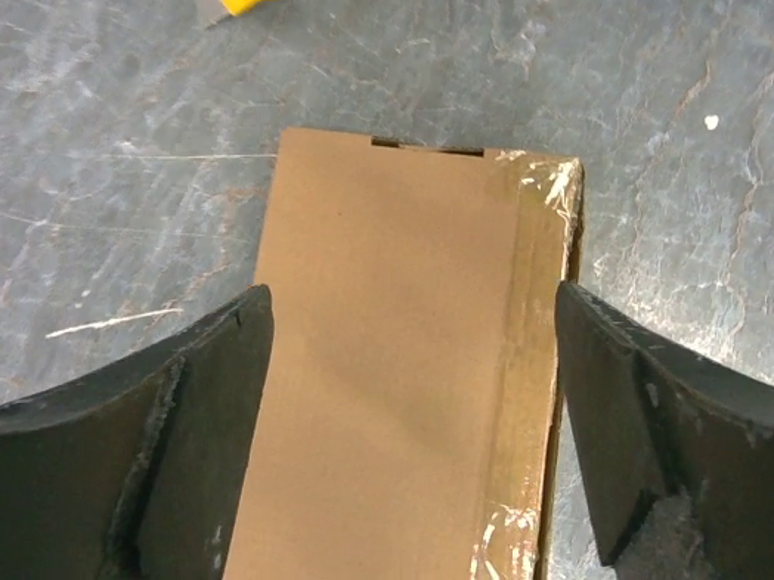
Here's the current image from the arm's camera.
Input: Quick one: fingertip distance to the box at pixel (398, 359), in centimetres?
Output: 9.5 cm
